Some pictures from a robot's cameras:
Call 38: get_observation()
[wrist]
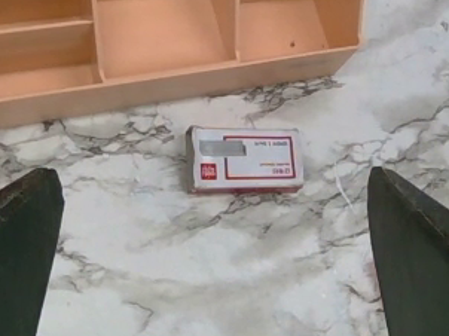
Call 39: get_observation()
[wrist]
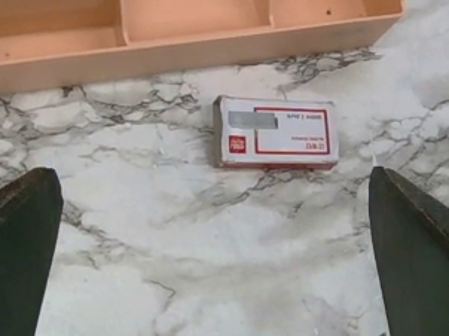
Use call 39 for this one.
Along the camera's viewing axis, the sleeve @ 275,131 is fourteen inches out.
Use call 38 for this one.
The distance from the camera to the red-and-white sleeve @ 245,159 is fifteen inches.
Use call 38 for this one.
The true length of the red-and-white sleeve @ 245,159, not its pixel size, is three inches.
